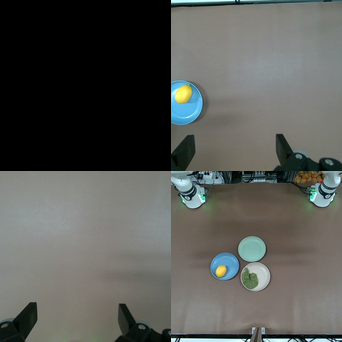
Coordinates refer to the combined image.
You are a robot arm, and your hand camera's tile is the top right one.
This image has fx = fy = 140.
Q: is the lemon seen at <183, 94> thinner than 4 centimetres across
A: no
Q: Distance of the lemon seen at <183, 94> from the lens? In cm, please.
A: 57.3 centimetres
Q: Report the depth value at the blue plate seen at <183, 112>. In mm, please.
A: 627 millimetres
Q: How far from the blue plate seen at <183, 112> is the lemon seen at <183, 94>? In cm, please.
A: 10.5 centimetres
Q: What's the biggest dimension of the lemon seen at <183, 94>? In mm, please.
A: 89 millimetres
